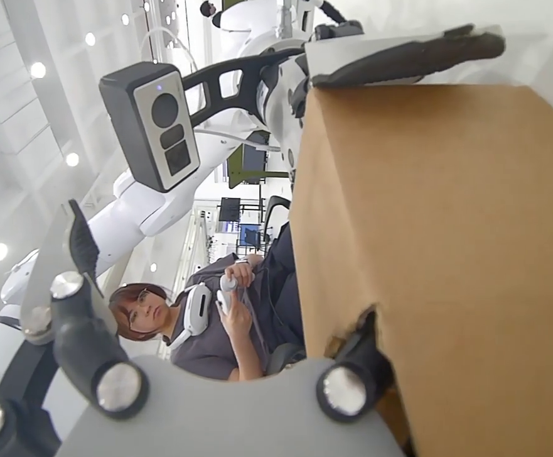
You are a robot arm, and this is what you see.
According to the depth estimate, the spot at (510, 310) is 6 centimeters from the camera.
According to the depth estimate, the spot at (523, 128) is 9 centimeters from the camera.
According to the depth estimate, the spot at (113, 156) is 573 centimeters from the camera.
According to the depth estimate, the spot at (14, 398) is 7 centimeters from the camera.
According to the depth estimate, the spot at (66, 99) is 415 centimeters from the camera.
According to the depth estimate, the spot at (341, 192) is 8 centimeters from the camera.
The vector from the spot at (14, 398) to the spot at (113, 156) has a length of 678 centimeters.
